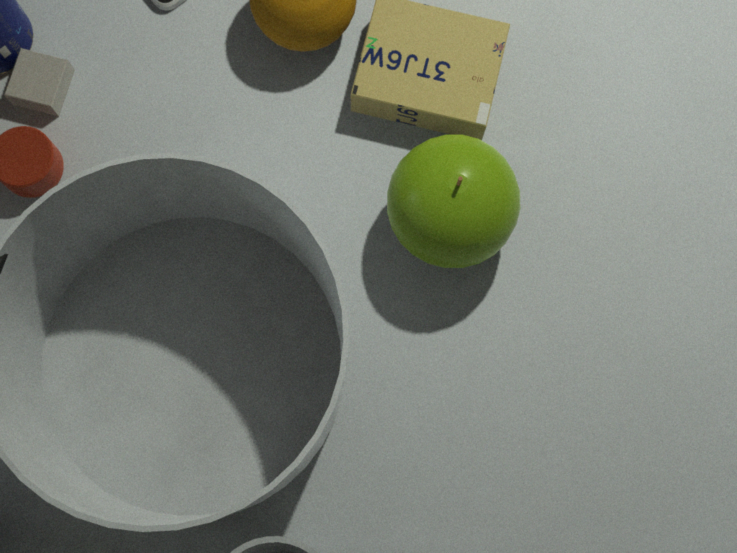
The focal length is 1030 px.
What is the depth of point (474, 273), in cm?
66.6
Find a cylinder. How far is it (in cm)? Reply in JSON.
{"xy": [29, 162], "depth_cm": 65.4}
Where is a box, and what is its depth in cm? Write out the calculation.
Pixel: (429, 67)
Opposite edges: (362, 51), (496, 82)
Size in pixels = sqrt((496 - 362)**2 + (82 - 51)**2) = 138 px
Actual size ~ 8.8 cm
Depth = focal length * actual size / size in pixels = 1030 * 8.8 / 138 = 65.7 cm
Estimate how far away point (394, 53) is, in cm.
66.5
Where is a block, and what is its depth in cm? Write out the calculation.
Pixel: (39, 82)
Opposite edges: (12, 73), (67, 91)
Size in pixels = sqrt((67 - 12)**2 + (91 - 73)**2) = 58 px
Actual size ~ 3.6 cm
Depth = focal length * actual size / size in pixels = 1030 * 3.6 / 58 = 63.9 cm
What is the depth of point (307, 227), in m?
0.553
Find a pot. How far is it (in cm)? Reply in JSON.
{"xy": [166, 343], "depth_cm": 65.2}
